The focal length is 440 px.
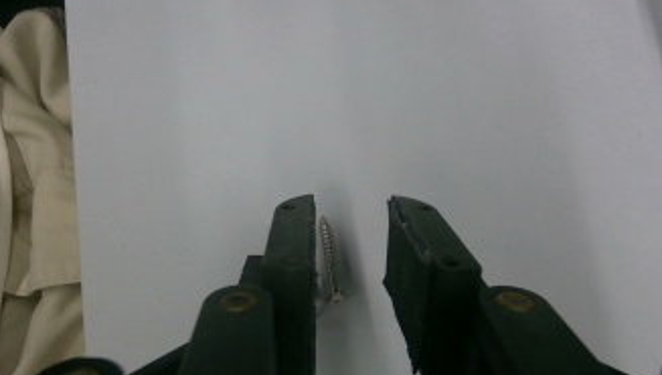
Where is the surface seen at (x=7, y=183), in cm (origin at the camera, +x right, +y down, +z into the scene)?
(-13.5, -0.2, 17.7)

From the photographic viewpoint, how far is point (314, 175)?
0.434ft

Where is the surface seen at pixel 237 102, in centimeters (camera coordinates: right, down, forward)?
(-2.9, -2.6, 13.5)

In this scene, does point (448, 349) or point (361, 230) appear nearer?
point (448, 349)

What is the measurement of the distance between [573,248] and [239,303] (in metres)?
0.105

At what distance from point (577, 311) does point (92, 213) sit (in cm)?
14.6

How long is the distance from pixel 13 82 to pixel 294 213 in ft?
0.596

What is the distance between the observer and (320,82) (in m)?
0.137

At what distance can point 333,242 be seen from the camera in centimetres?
12.9

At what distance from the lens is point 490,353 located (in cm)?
6.3

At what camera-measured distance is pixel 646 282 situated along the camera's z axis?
0.130 meters

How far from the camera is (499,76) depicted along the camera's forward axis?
0.139m

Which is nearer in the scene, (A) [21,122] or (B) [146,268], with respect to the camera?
(B) [146,268]

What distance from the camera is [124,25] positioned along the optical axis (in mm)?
139

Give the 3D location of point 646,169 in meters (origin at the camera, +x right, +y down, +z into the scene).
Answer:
(0.095, -0.005, 0.135)

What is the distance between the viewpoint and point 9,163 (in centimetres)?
18.0

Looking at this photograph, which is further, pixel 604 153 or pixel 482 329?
pixel 604 153

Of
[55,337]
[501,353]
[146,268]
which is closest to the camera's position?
[501,353]

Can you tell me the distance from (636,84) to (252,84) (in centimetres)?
11.8

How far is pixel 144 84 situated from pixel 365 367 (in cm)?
10.8

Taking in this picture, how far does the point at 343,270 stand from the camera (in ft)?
0.420

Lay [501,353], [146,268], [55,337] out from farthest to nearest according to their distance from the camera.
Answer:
[55,337] > [146,268] > [501,353]

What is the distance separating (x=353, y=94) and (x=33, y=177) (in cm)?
14.3
